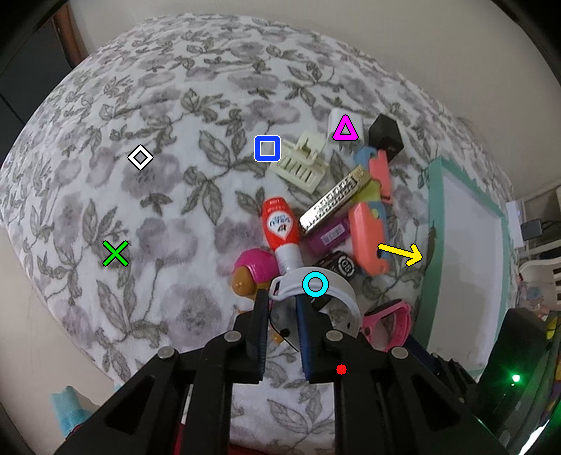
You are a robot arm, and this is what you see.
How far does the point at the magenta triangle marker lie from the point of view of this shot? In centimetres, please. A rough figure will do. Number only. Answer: 21
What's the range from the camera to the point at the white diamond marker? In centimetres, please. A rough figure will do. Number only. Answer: 19
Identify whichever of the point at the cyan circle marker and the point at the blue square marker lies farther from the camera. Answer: point at the blue square marker
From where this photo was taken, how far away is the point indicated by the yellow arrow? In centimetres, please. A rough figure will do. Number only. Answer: 21
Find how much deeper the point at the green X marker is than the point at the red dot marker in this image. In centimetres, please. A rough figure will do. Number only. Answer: 10
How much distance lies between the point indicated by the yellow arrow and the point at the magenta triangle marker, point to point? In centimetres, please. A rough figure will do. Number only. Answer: 17
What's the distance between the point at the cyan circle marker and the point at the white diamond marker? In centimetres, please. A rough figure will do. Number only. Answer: 22
